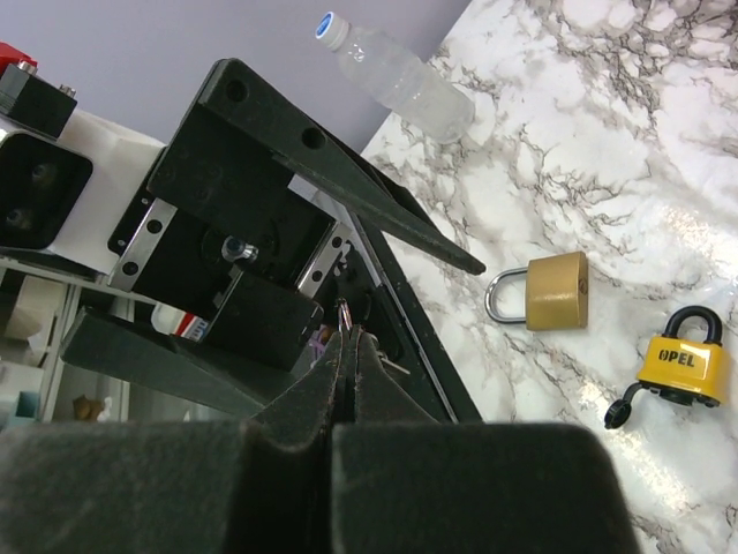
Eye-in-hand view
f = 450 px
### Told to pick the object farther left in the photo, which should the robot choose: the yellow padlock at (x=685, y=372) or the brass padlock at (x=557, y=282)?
The brass padlock

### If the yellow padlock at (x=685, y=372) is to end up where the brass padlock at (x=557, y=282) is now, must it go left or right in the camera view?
Left

